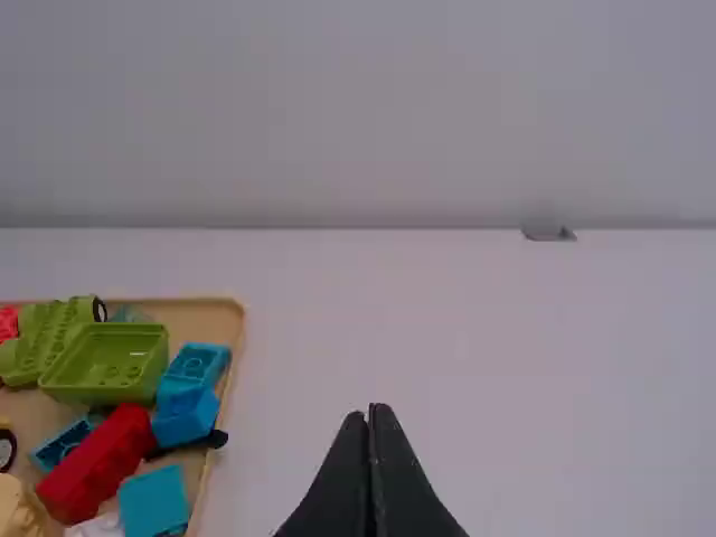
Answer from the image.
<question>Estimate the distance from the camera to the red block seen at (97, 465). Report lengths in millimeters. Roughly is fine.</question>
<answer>About 250 mm.</answer>
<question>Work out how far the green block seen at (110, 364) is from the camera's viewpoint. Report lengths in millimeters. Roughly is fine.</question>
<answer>About 320 mm.</answer>
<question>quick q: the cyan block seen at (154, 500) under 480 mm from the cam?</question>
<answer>Yes.</answer>
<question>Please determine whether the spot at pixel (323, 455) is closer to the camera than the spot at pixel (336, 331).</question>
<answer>Yes.</answer>
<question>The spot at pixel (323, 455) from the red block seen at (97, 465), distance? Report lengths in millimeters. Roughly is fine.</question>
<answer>About 134 mm.</answer>
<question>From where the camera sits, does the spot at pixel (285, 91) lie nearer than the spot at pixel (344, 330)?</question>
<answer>No.</answer>
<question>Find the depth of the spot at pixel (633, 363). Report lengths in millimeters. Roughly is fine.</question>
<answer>About 370 mm.</answer>
